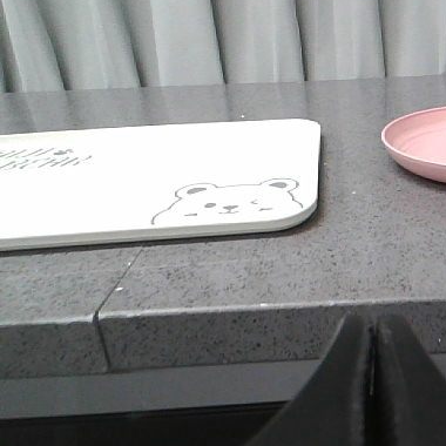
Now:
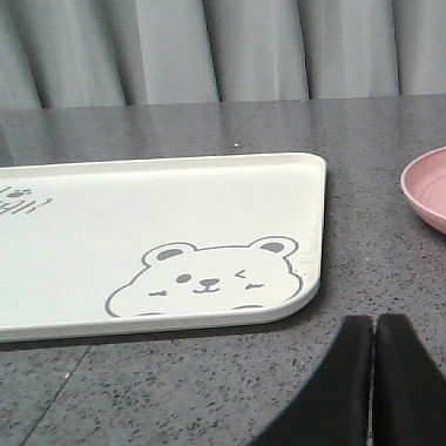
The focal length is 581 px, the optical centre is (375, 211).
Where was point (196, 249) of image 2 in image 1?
[217, 187]
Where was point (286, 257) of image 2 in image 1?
[290, 191]
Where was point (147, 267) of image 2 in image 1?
[179, 198]
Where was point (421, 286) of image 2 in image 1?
[395, 208]
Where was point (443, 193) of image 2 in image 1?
[416, 146]
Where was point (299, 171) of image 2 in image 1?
[298, 131]
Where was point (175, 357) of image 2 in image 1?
[209, 252]
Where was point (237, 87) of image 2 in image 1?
[240, 71]
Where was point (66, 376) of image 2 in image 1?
[128, 264]
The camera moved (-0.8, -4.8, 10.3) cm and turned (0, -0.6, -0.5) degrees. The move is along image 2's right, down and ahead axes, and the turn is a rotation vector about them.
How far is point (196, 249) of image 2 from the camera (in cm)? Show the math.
In image 1: (217, 187)
Lens distortion: small
Without the rotation = (217, 187) rotated by (0, 0.6, 0.5) degrees = (224, 186)
Disparity in y = 186 - 249 = -63 px
Pixels from centre = 186 - 211 = -25 px
Depth = (focal length · move down - pixels from centre · move ahead) / disparity = (581 · (-4.8) - (-25) · 10.3) / (-63) = (-2788.8 - (-257.5)) / (-63) = -2531.3 / (-63) = 40.2 cm
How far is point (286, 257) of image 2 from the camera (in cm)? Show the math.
In image 1: (290, 191)
Lens distortion: small
Without the rotation = (290, 191) rotated by (0, 0.6, 0.5) degrees = (296, 190)
Disparity in y = 190 - 257 = -67 px
Pixels from centre = 190 - 211 = -21 px
Depth = (focal length · move down - pixels from centre · move ahead) / disparity = (581 · (-4.8) - (-21) · 10.3) / (-67) = (-2788.8 - (-216.3)) / (-67) = -2572.5 / (-67) = 38.4 cm
